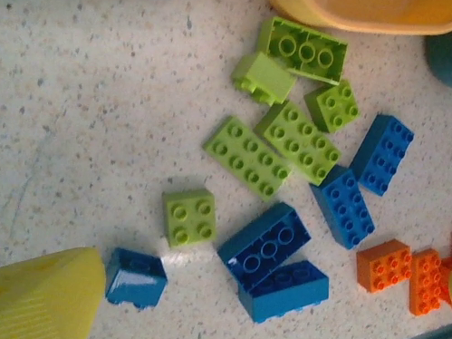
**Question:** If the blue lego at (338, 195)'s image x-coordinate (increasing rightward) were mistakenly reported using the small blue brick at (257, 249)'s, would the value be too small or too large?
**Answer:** too small

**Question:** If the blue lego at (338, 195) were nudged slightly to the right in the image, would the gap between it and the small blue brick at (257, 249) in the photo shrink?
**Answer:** no

